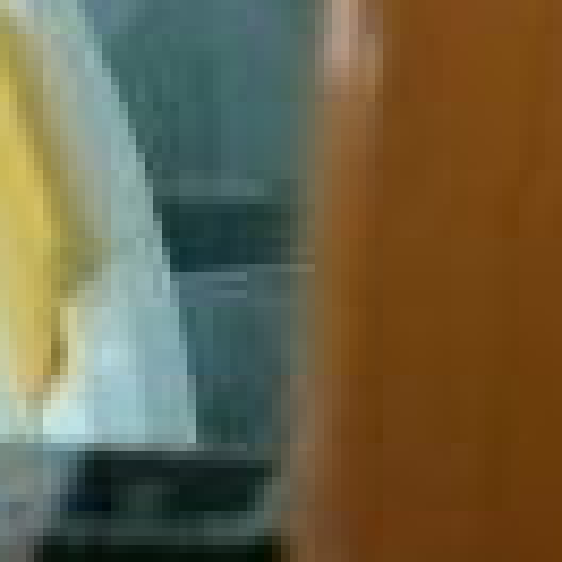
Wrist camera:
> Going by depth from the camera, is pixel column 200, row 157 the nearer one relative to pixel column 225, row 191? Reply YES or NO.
NO
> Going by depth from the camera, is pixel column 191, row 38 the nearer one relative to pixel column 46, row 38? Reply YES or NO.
NO
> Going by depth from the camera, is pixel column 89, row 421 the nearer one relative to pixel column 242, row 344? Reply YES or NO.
YES
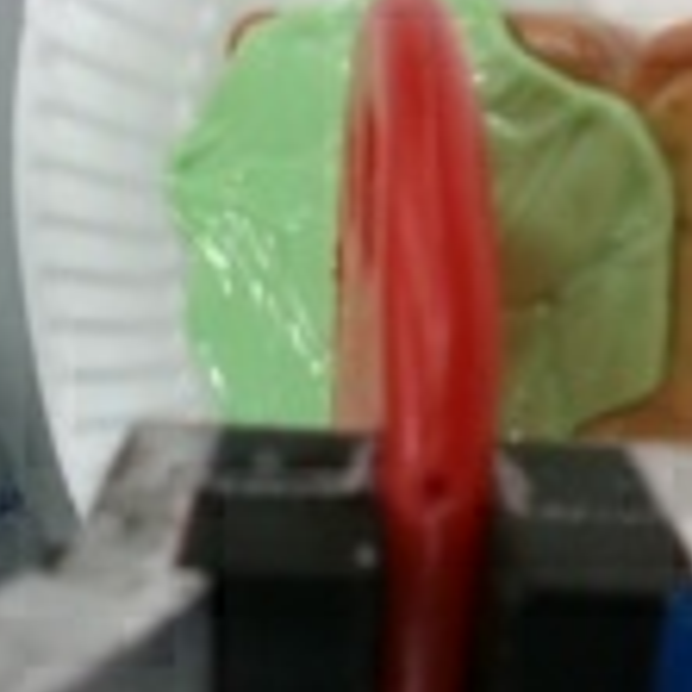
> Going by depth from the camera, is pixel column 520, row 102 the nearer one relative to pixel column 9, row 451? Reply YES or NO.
YES
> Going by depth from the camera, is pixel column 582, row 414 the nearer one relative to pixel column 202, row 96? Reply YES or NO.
YES
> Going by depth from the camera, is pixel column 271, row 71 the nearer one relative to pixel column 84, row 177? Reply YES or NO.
YES
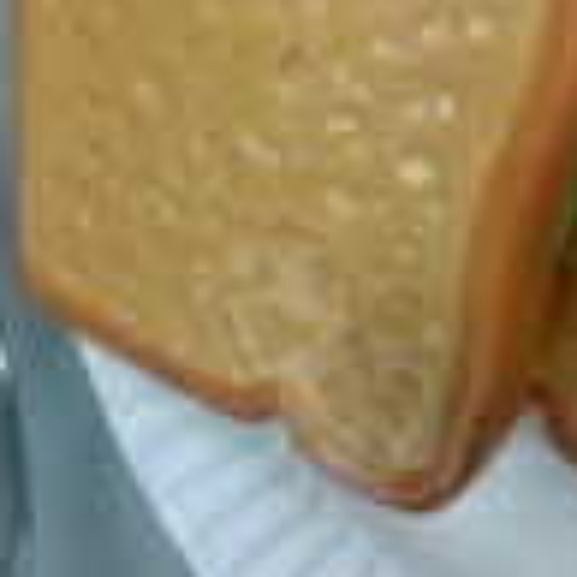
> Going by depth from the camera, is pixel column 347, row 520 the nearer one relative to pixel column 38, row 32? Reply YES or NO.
NO
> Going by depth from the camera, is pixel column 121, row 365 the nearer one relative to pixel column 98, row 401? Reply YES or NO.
YES
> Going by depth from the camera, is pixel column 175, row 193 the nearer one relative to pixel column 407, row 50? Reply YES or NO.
NO
